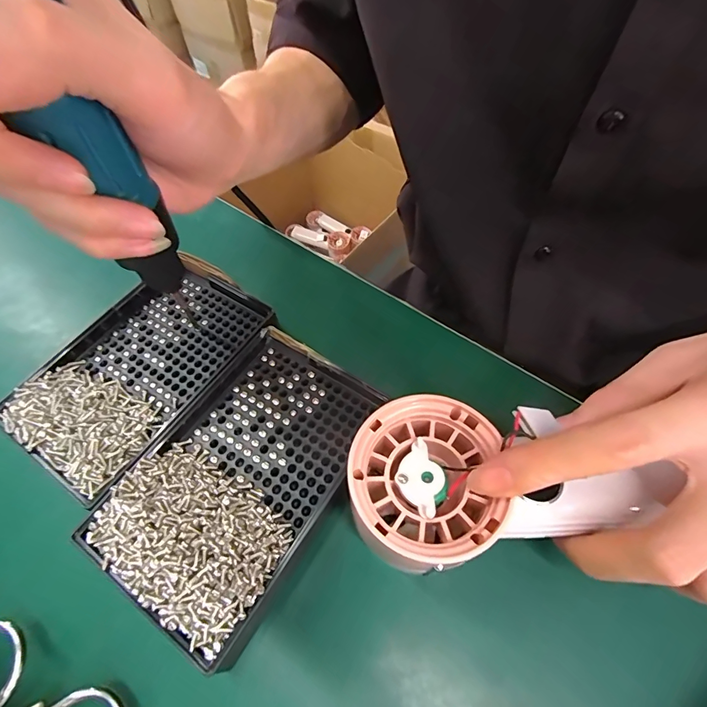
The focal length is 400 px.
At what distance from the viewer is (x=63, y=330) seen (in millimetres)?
267

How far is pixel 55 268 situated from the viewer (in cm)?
30.3

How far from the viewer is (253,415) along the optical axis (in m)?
0.214

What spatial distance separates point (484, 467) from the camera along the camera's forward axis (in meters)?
0.147

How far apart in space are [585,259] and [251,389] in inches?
8.45

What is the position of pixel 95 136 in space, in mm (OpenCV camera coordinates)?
(-87, -73, 136)

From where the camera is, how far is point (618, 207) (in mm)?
217

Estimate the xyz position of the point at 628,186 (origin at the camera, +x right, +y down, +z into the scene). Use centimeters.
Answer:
(14.1, -8.5, 20.5)

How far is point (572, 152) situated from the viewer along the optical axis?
201 millimetres

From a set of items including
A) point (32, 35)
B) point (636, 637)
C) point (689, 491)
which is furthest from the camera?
point (636, 637)

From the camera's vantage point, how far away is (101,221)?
14.2cm

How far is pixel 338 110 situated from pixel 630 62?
0.626 feet

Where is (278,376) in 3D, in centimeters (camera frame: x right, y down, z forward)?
(-4.2, 1.3, 22.6)

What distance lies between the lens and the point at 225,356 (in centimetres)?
23.3

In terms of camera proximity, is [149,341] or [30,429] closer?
[30,429]

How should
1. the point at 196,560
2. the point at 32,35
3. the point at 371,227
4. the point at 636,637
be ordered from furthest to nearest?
the point at 371,227 > the point at 636,637 > the point at 196,560 > the point at 32,35

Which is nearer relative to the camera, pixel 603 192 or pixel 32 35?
pixel 32 35

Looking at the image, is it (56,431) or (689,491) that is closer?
(689,491)

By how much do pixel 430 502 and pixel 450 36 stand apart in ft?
0.711

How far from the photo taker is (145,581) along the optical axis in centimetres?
16.4

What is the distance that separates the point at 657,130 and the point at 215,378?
0.792 ft

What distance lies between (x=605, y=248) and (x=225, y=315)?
0.232 m

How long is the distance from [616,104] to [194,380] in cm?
24.5
